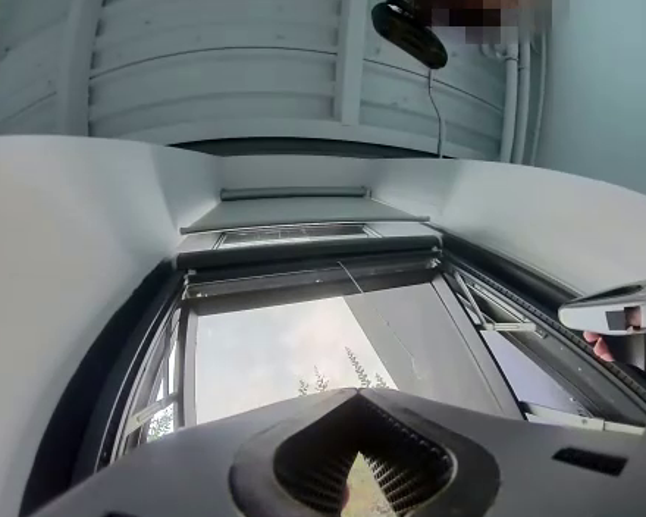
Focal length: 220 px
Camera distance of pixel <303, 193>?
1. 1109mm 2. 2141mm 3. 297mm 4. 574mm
1
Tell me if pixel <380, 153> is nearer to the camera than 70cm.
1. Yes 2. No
2
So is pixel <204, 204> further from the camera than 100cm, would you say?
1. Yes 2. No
2
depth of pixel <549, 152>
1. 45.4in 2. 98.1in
1
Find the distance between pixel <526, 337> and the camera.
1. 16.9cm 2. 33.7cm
2
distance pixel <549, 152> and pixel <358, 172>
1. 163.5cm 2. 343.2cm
1
